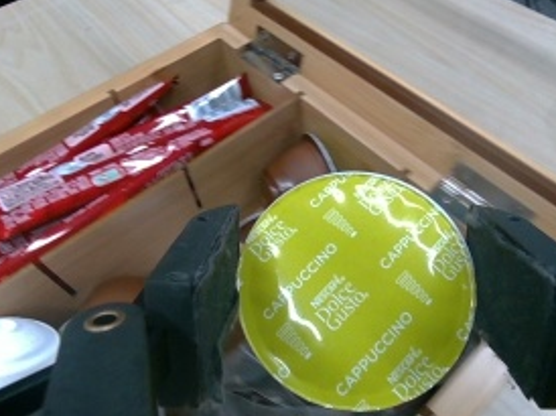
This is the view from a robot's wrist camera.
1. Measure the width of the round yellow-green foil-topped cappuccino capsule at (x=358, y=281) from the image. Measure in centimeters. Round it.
Something like 4 centimeters.
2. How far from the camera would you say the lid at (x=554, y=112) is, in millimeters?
It's about 318 millimeters away.
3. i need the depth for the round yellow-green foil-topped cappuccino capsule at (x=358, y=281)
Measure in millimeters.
82 millimeters from the camera.
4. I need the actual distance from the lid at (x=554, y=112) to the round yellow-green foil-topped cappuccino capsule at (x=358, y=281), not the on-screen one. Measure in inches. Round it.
They're about 12 inches apart.
